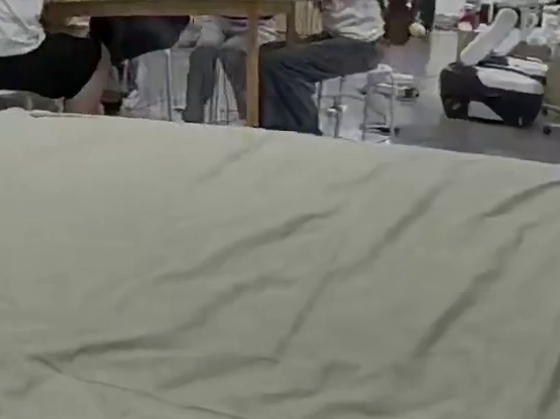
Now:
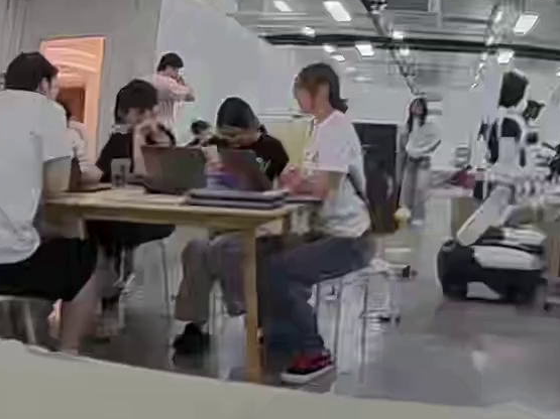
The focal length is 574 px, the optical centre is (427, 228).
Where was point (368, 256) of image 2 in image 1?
[375, 61]
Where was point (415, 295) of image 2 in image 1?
[416, 113]
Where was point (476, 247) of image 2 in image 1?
[479, 67]
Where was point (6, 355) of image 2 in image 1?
[10, 119]
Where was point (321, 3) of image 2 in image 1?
out of view
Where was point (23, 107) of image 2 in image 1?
out of view
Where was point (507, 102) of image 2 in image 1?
out of view
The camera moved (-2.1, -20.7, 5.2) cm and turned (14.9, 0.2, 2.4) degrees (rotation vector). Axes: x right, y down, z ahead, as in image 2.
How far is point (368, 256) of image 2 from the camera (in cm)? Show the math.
In image 1: (375, 61)
Lens distortion: too large to triangulate
Estimated depth ≈ 242.6 cm
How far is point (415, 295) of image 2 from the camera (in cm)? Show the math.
In image 1: (416, 113)
Lens distortion: small
With the camera's turn undone = (416, 113) rotated by (-14.9, -0.2, -2.4) degrees = (413, 264)
Disparity in y = 264 - 295 = -31 px
Pixels from centre = 264 - 228 = 36 px
Depth = (focal length × move down - pixels from centre × move ahead) / disparity = (574 × (-20.7) - 36 × 5.2) / (-31) = (-11881.8 - 187.2) / (-31) = -12069 / (-31) = 389.3 cm
